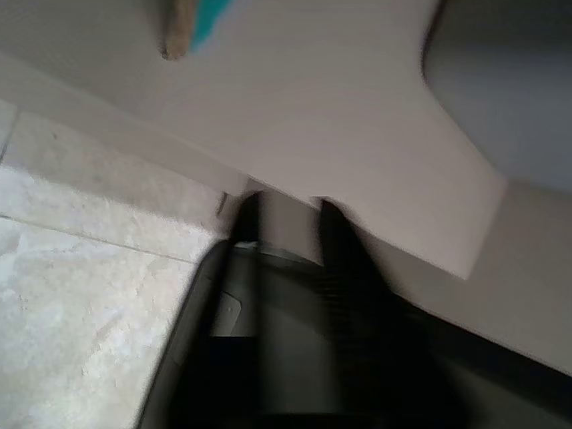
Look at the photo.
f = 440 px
lens-to-point (90, 272) distance (inches): 25.8
lens-to-point (107, 179) distance (inches): 25.6
deeper of point (108, 350) and point (211, 35): point (108, 350)
